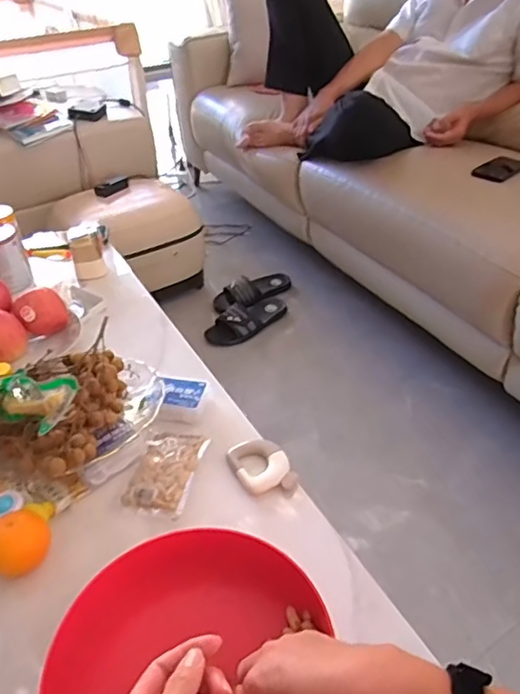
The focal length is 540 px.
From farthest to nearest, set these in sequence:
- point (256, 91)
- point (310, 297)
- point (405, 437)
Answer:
point (256, 91) → point (310, 297) → point (405, 437)

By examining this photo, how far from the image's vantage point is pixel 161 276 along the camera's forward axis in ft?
5.242

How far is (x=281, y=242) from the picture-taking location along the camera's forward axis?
1.887m

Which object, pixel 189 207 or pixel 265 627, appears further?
pixel 189 207

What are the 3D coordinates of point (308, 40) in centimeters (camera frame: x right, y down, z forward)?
(13.7, -86.1, 150.7)

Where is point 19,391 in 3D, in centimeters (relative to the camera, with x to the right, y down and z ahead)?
(-30.3, 5.6, 69.3)

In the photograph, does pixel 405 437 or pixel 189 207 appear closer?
pixel 405 437

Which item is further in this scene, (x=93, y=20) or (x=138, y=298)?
(x=93, y=20)

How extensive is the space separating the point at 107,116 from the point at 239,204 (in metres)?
0.620

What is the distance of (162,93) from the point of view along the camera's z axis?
8.329 feet

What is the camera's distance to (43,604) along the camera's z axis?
0.572m

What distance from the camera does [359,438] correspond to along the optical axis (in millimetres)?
1348

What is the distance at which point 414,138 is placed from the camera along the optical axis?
1500 millimetres

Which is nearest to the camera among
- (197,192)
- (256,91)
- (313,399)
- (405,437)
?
(405,437)

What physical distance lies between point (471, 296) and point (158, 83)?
203.2 cm

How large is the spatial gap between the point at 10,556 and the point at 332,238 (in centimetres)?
120.0

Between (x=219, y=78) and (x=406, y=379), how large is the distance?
4.290 ft

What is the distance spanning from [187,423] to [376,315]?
90.8 centimetres

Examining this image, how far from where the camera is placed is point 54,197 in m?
1.715

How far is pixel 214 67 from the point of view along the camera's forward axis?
192.6 cm

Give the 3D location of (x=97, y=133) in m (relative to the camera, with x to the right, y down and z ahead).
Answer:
(-0.515, -0.676, 1.719)

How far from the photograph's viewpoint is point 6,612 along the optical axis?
566 mm

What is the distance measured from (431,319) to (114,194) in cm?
97.1
